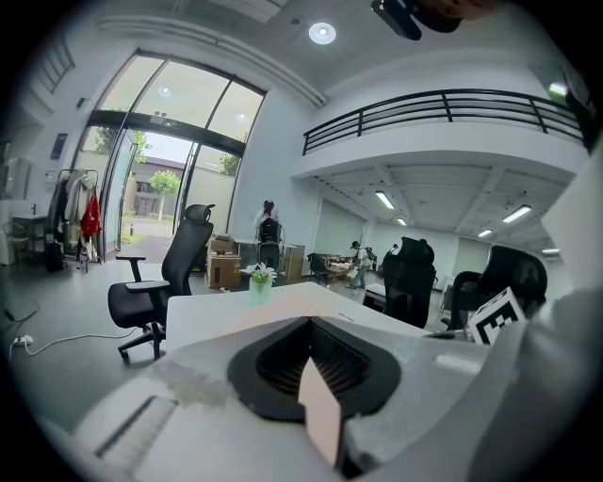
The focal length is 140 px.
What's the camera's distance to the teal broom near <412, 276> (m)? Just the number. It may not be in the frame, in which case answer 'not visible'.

not visible

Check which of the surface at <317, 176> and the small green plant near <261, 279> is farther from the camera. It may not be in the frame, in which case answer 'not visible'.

surface at <317, 176>

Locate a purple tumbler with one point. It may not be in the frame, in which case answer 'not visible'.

not visible

